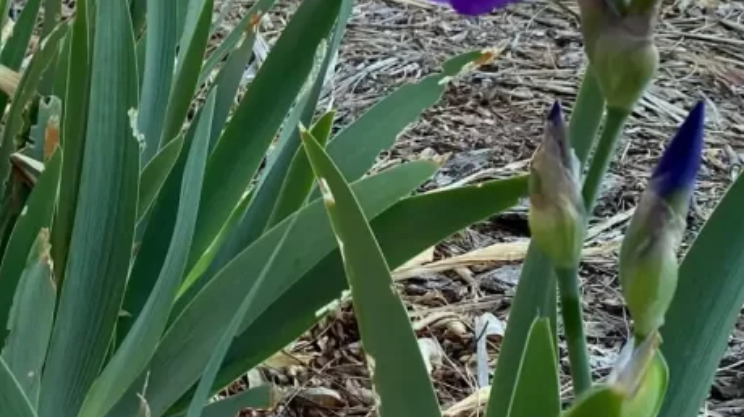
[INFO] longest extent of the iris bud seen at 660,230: 6.2 centimeters.
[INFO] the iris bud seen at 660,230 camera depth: 39.8 centimeters.
